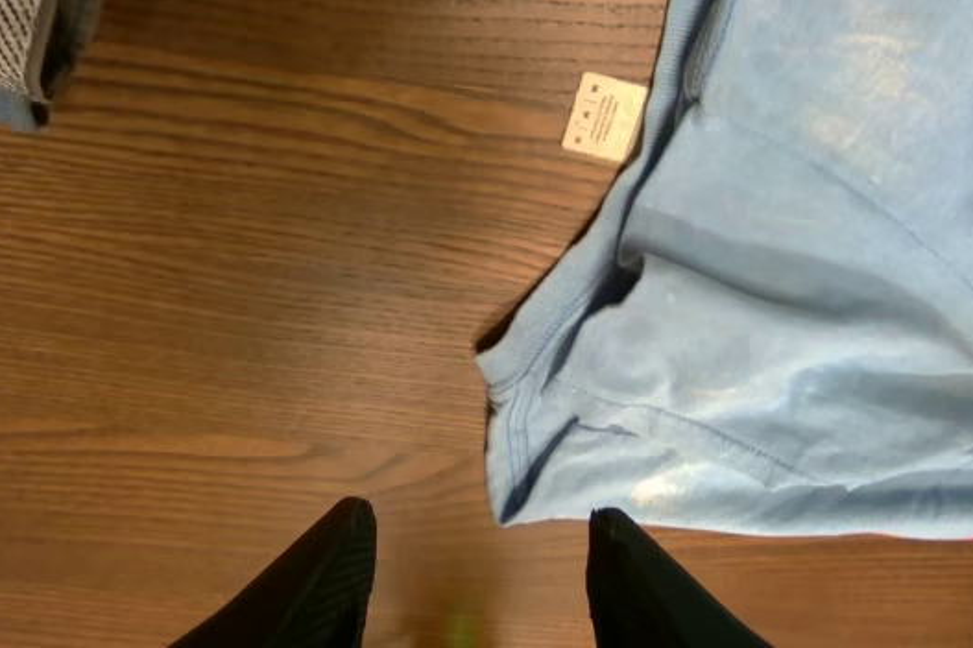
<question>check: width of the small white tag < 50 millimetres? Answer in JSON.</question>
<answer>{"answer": true}</answer>
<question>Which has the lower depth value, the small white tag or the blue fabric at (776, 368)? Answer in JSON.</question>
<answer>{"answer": "small white tag"}</answer>
